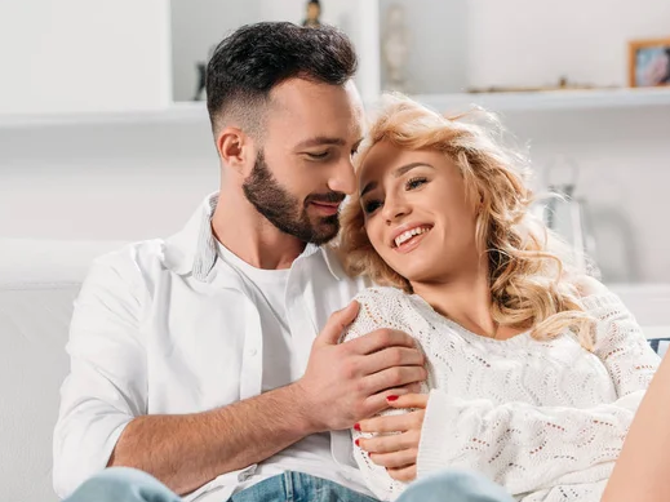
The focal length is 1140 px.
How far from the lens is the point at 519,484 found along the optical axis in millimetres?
1534

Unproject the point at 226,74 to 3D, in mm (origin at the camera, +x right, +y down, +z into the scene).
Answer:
(-194, -317, 2037)

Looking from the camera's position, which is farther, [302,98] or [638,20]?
[638,20]

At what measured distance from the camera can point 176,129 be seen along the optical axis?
377cm

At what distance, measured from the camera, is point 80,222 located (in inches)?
148

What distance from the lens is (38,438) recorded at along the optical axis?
1908 millimetres

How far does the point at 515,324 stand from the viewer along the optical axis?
181 cm

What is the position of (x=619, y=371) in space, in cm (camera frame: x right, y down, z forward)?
(43, 18, 174)

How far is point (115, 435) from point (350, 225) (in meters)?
0.56

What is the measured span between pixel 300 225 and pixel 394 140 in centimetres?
22

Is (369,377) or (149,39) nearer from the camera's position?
(369,377)

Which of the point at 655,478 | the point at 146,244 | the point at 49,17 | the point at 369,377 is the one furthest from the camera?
the point at 49,17

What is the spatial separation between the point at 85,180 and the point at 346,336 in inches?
88.2

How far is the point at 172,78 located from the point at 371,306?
7.03ft

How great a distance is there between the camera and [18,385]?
1940 mm

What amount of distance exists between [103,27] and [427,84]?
106 cm

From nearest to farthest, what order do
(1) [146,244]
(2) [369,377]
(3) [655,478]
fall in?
(3) [655,478], (2) [369,377], (1) [146,244]

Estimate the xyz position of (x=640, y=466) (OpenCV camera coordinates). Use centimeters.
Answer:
(34, 24, 125)

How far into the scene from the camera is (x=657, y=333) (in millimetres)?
2131

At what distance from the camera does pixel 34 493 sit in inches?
73.8

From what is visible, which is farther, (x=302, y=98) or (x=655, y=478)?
(x=302, y=98)

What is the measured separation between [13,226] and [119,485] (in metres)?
2.78

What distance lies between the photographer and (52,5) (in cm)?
342
